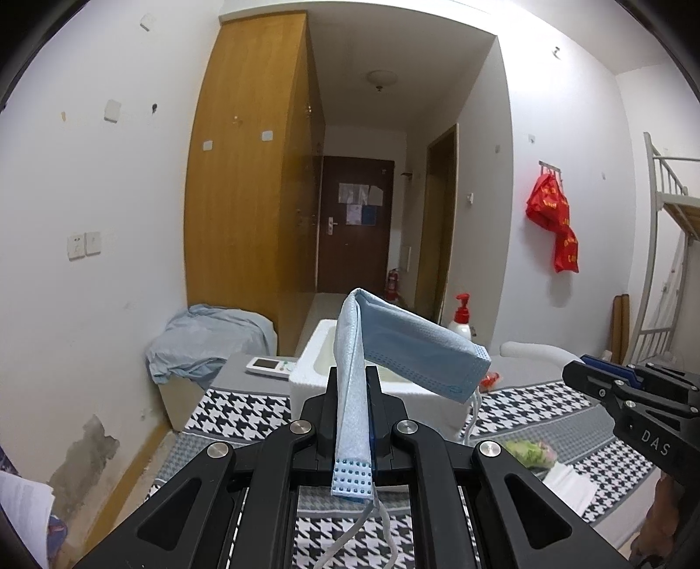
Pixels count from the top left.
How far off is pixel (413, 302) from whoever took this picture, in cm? About 312 centimeters
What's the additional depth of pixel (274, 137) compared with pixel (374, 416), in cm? About 111 centimeters
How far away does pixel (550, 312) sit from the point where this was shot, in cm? About 145 centimeters
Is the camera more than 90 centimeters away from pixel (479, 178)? Yes
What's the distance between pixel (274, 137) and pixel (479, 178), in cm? About 138 centimeters
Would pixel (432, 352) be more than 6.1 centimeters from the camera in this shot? Yes
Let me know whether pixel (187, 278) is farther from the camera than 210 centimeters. No
